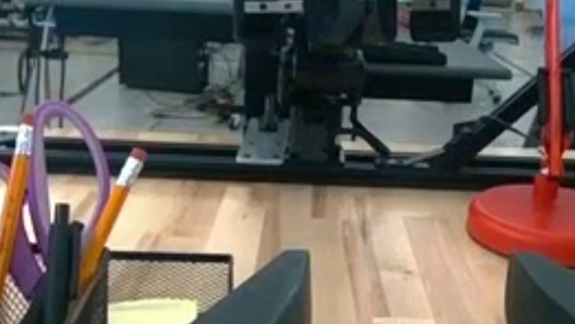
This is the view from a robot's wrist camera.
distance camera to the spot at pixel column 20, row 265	13.2 in
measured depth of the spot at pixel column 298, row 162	28.3 in
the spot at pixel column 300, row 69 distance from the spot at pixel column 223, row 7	17.4 in
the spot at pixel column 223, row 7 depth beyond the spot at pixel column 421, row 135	8.0 in
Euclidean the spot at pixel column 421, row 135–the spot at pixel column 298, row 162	9.3 in
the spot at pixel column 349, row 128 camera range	29.1 in
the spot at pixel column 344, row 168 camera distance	27.8 in
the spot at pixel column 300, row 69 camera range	27.1 in
